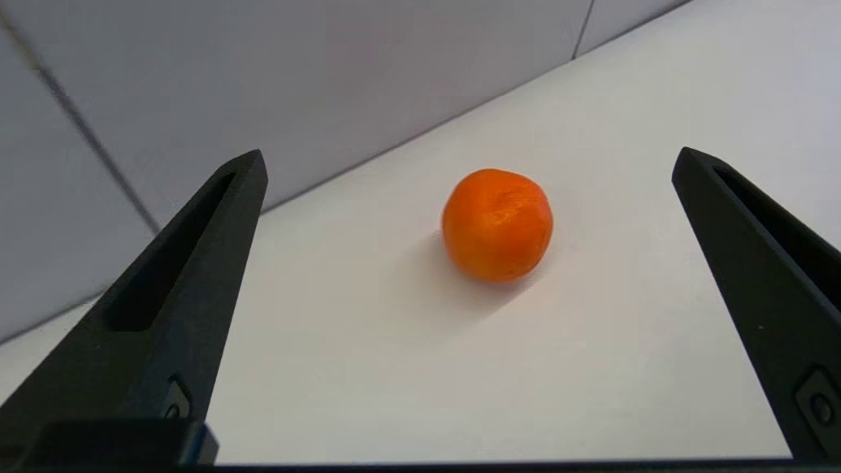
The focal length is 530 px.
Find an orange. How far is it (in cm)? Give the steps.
Position in the image: (497, 225)
Opposite edges: (484, 281), (509, 171)
Apparent span = sqrt((509 - 484)^2 + (281 - 171)^2) = 113 px
Physical span: about 7.6 cm
Distance from the camera = focal length * physical span / apparent span = 530 * 7.6 / 113 = 35.6 cm
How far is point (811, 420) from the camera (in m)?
0.077
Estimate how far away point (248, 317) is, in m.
0.358
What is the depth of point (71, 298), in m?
0.348
